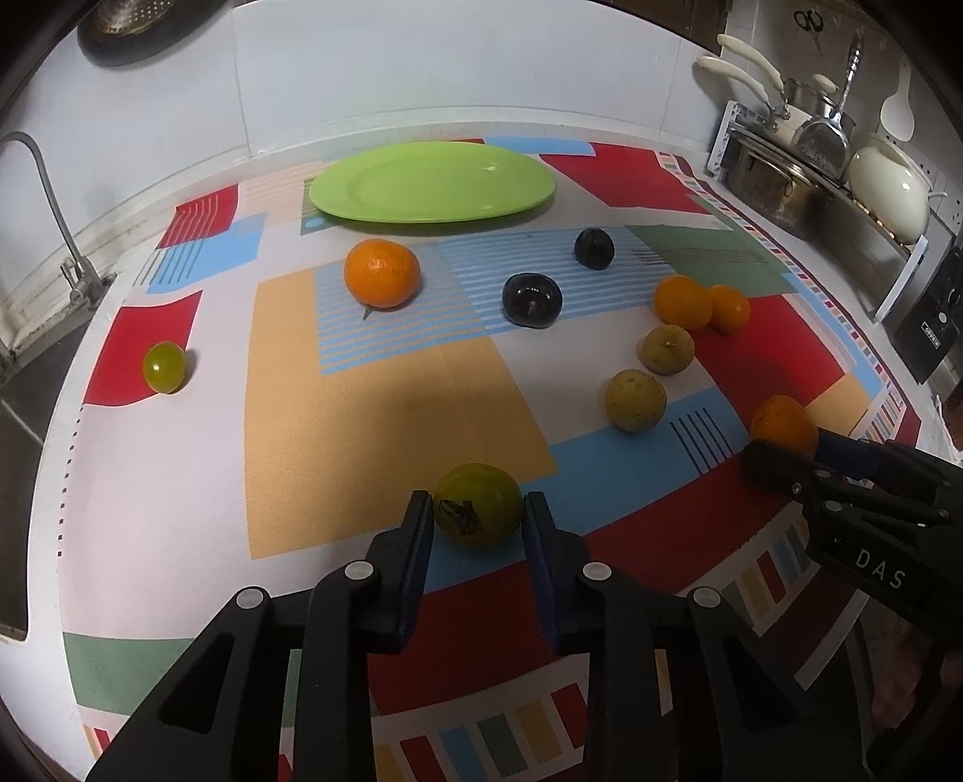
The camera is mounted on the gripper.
Input: Which of the two gets the smaller horizontal pixel coordinate, the green tomato at <479, 504> or the small green fruit at <163, 367>?
Output: The small green fruit
Input: With only rightward moves allowed in the camera's view, which of the small green fruit at <163, 367> or the mandarin at <381, 272> should be moved to close the gap between them?
Output: The small green fruit
Input: Sweeping a ruler's edge bottom-to-top across the picture, which object does it meet first, the mandarin at <381, 272> or the green tomato at <479, 504>?
Output: The green tomato
Input: Relative to the mandarin at <381, 272>, does the green tomato at <479, 504> belong to the background or the foreground of the shot?
Output: The foreground
